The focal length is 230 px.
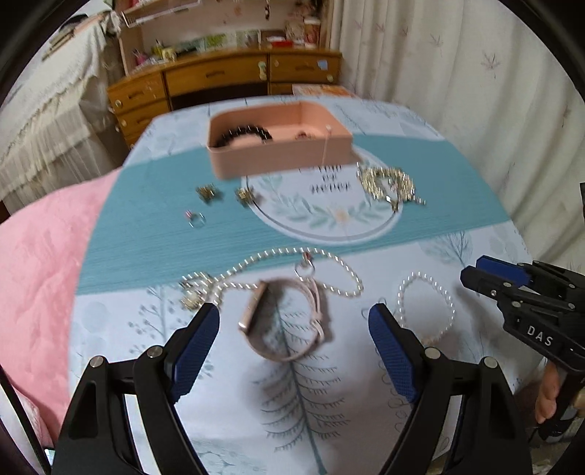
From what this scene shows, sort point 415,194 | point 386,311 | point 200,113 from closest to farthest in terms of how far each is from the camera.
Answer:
point 386,311
point 415,194
point 200,113

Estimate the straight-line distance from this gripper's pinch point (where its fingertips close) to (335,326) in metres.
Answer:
0.064

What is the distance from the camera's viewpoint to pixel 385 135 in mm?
357

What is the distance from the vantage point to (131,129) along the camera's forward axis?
862mm

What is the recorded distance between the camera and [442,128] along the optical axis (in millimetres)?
399

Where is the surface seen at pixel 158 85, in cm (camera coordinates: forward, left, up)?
(72.1, 63.5, 77.8)

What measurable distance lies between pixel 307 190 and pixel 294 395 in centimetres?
21.2

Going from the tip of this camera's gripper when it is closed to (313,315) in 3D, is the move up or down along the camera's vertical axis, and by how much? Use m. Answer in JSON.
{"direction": "down", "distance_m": 0.021}

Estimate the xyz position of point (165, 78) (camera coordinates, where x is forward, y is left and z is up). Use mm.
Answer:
(709, 598, 801)

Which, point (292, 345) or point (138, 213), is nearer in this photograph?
point (292, 345)

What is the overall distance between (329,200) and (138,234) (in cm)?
22.8

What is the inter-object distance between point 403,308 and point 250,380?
0.474 ft

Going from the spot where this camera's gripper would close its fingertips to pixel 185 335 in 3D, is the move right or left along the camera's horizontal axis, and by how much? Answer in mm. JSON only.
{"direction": "left", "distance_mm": 44}

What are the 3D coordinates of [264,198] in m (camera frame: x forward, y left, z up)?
(0.249, 0.030, 0.056)

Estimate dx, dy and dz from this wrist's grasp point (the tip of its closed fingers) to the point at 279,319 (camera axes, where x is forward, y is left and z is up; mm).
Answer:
(46, 10, -24)

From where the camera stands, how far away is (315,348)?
0.164 meters

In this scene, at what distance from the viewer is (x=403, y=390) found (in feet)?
0.212

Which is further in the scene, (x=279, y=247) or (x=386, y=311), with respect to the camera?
(x=279, y=247)

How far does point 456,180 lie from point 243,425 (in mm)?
441

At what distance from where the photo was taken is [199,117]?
382 mm

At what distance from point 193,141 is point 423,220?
37.0 centimetres

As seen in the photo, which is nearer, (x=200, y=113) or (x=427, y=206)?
(x=427, y=206)

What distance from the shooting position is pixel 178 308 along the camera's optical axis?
0.577 feet

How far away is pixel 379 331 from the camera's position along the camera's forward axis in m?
0.099

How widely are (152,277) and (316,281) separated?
6.27 inches

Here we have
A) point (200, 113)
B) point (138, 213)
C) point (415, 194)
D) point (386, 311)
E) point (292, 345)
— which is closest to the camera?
point (386, 311)

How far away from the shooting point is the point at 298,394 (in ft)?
0.470
